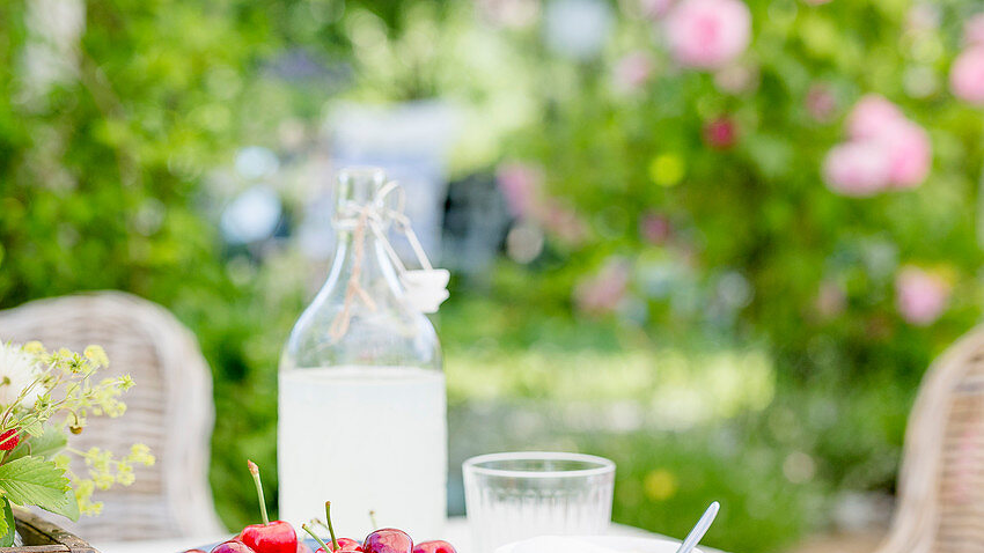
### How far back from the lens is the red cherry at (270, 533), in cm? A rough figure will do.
84 cm

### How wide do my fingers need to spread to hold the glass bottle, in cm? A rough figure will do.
9 cm

